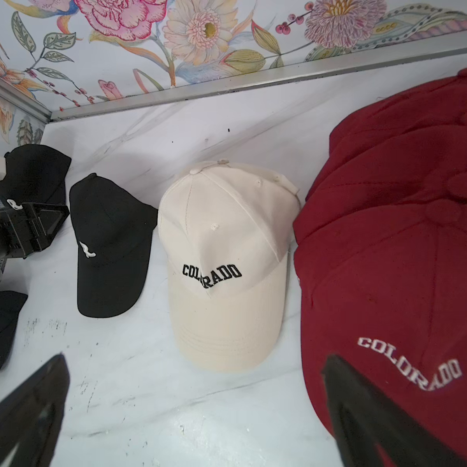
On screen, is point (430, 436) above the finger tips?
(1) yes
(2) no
2

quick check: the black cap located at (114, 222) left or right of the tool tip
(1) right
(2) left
2

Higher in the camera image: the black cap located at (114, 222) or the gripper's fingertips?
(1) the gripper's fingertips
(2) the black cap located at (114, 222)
2

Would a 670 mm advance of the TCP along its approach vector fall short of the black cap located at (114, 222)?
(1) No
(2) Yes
1

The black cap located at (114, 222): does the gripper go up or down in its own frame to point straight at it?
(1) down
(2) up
1

